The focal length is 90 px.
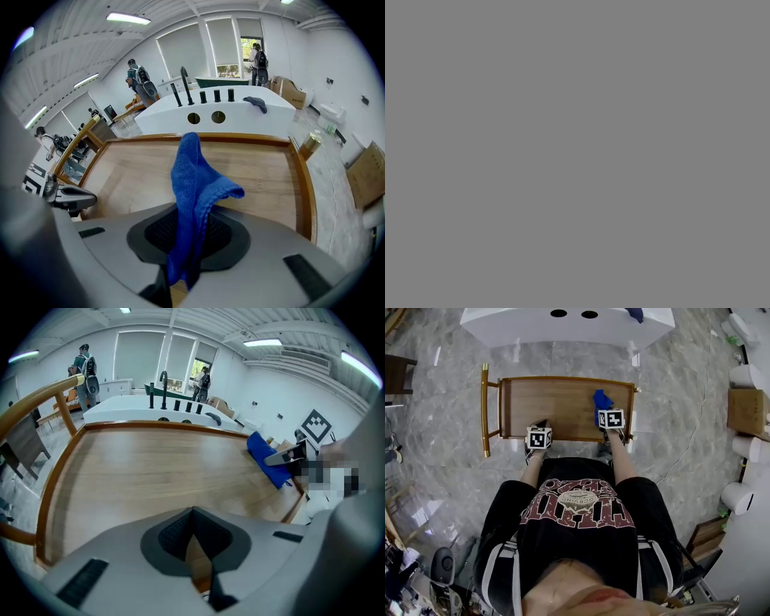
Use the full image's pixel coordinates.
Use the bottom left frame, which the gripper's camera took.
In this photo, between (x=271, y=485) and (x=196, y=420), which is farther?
(x=196, y=420)

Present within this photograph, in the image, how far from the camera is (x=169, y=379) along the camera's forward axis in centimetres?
258.9

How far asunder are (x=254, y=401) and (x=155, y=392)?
3.439 meters

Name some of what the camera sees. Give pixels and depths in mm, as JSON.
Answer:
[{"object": "cloth", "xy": [265, 456], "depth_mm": 211}]

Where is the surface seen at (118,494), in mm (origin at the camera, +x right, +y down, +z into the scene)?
(-99, 42, 100)

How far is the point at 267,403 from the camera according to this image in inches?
88.22

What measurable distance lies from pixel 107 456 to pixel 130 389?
3673 millimetres

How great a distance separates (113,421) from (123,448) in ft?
0.328

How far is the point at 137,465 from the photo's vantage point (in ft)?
0.445

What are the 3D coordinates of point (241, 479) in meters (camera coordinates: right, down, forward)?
(0.102, 0.033, 0.174)

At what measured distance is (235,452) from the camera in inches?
9.14

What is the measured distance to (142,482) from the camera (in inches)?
4.76

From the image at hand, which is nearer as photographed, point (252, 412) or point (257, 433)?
point (257, 433)

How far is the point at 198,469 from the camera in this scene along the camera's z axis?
0.164 m

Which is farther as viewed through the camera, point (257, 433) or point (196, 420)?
point (196, 420)

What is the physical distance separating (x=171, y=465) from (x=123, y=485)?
0.267 feet

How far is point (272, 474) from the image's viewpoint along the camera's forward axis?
189 millimetres

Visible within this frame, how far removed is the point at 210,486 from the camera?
146 mm
